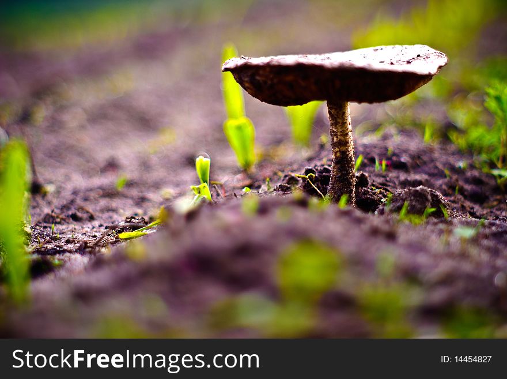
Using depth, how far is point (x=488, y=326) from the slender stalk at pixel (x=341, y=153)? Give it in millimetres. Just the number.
70
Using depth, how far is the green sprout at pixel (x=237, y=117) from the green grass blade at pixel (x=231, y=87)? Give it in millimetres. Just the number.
13
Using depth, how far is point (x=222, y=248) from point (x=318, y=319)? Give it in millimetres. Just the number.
26
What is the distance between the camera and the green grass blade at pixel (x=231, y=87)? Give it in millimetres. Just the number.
228
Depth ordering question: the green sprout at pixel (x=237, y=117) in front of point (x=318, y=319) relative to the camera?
Nope
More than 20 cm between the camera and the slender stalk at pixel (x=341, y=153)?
Nope
